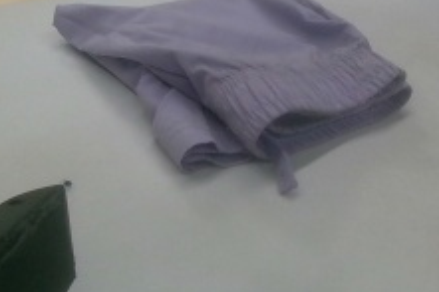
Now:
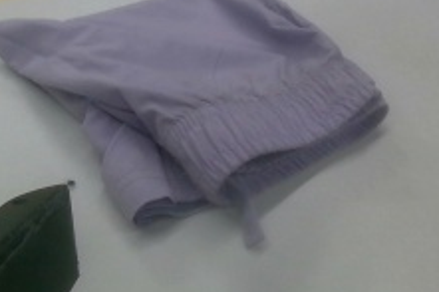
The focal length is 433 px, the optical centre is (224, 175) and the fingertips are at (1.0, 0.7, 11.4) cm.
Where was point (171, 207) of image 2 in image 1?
[215, 155]
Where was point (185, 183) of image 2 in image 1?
[227, 138]
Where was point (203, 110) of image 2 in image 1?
[247, 72]
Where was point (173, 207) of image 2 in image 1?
[217, 155]
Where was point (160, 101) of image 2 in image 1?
[210, 63]
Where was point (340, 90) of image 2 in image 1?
[368, 69]
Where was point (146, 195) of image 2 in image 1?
[193, 139]
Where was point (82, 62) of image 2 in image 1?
[138, 35]
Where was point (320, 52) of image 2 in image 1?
[350, 41]
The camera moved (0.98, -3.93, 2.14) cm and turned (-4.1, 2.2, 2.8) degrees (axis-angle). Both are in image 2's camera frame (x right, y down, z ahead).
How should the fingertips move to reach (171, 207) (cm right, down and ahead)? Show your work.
Match in image 1: (215, 155)
Lens distortion: small
Without the rotation = (215, 155) rotated by (4.1, -2.2, -2.8) degrees = (197, 125)
Parallax in y = 125 - 207 = -82 px
Pixels from centre = 125 - 175 = -50 px
Depth = (focal length · move down - pixels from centre · move ahead) / parallax = (433 · (-3.93) - (-50) · 2.14) / (-82) = (-1701.69 - (-107)) / (-82) = -1594.69 / (-82) = 19.4 cm
Right of the camera = (x - centre x) · depth / focal length = (171 - 224) · 19.4 / 433 = -2.4 cm
Down from the camera = (y - centre y) · depth / focal length = (207 - 175) · 19.4 / 433 = 1.4 cm
From the fingertips = (right, down, depth) - fingertips = (-2.4, 1.4, 19.4) - (1.0, 0.7, 11.4) = (-3.4, 0.7, 8.0) cm
If I closed now, would that point be between the fingertips? no
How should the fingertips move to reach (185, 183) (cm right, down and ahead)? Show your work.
Match in image 1: (227, 138)
Lens distortion: small
Without the rotation = (227, 138) rotated by (4.1, -2.2, -2.8) degrees = (208, 107)
Parallax in y = 107 - 183 = -76 px
Pixels from centre = 107 - 175 = -68 px
Depth = (focal length · move down - pixels from centre · move ahead) / parallax = (433 · (-3.93) - (-68) · 2.14) / (-76) = (-1701.69 - (-145.52)) / (-76) = -1556.17 / (-76) = 20.5 cm
Right of the camera = (x - centre x) · depth / focal length = (185 - 224) · 20.5 / 433 = -1.8 cm
Down from the camera = (y - centre y) · depth / focal length = (183 - 175) · 20.5 / 433 = 0.4 cm
From the fingertips = (right, down, depth) - fingertips = (-1.8, 0.4, 20.5) - (1.0, 0.7, 11.4) = (-2.8, -0.3, 9.1) cm
If I closed now, would that point be between the fingertips? no
